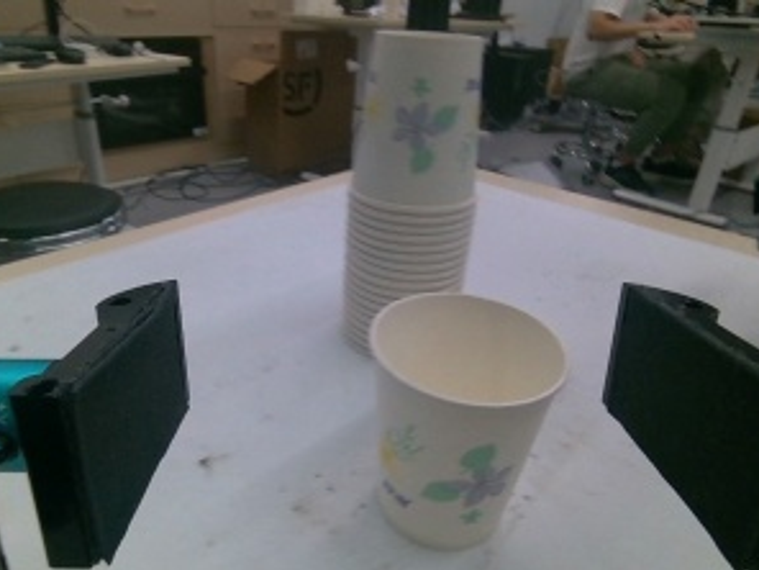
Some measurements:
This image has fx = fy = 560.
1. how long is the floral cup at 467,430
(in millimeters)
98
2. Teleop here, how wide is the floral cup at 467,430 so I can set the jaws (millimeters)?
55
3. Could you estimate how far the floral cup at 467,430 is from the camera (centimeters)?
17.8
